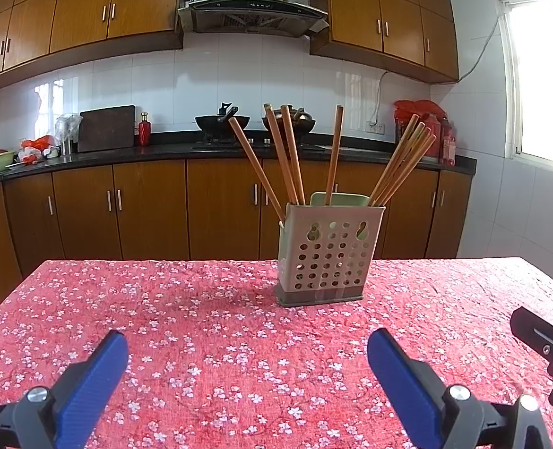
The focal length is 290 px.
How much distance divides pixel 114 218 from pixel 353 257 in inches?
53.09

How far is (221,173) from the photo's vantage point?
1414mm

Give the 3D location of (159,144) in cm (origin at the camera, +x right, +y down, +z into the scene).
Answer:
(-73.3, -52.6, 170.7)

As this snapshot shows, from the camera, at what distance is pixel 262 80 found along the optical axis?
1836 millimetres

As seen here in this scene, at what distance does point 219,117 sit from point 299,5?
829 mm

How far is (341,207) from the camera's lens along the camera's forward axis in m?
0.349

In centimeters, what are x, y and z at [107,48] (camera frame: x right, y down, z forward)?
(-100.7, -114.3, 134.1)

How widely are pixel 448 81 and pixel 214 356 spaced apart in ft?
8.166

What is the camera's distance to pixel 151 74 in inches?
65.20

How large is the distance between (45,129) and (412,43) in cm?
268.8

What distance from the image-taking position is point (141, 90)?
1.671 metres

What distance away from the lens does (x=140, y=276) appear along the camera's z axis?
423 millimetres

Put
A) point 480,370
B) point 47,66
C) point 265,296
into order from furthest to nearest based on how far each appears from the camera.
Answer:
point 47,66 → point 265,296 → point 480,370

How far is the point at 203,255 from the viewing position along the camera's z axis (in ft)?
4.999

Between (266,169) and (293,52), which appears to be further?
(293,52)

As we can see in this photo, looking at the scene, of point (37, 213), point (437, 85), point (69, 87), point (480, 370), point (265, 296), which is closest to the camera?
point (480, 370)

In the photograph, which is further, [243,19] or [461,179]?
[461,179]

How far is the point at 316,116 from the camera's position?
198.8cm

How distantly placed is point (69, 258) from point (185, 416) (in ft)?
5.175

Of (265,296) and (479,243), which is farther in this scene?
(479,243)

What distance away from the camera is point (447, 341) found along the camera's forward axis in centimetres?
31.5

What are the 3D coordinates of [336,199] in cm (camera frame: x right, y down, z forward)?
(8.5, -3.5, 40.3)

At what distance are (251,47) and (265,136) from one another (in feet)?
2.340
